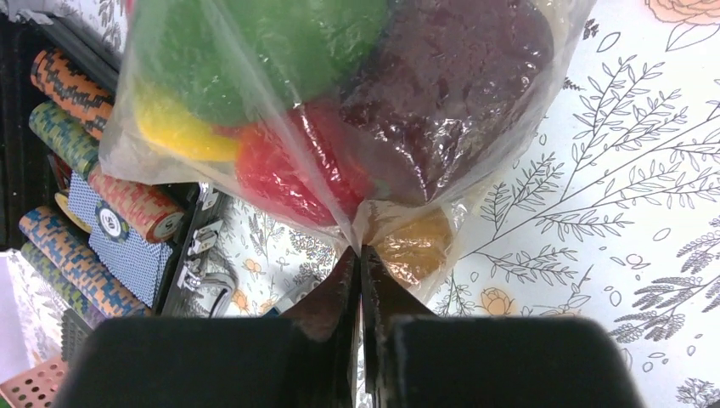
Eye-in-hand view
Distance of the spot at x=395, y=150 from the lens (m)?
0.133 m
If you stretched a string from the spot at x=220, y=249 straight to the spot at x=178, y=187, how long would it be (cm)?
6.8 cm
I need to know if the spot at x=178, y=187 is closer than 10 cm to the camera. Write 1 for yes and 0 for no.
0
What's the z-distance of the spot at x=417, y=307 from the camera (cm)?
8.5 cm
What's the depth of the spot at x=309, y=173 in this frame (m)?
0.135 m
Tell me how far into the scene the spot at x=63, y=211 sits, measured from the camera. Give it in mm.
367 mm
